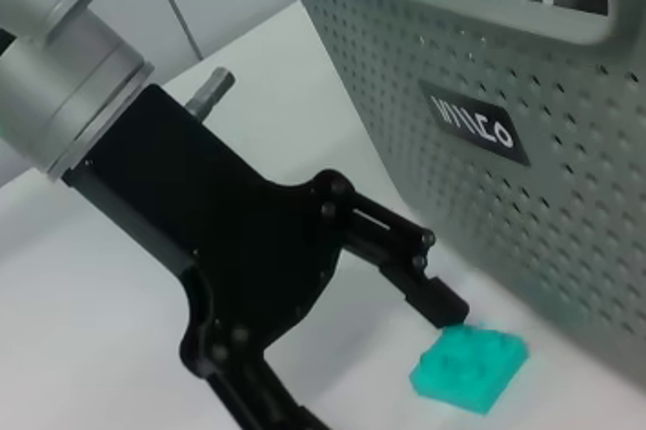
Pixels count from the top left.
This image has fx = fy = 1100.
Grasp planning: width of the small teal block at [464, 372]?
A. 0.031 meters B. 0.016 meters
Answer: A
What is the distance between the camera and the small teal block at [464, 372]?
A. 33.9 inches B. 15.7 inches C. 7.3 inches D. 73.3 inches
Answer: B
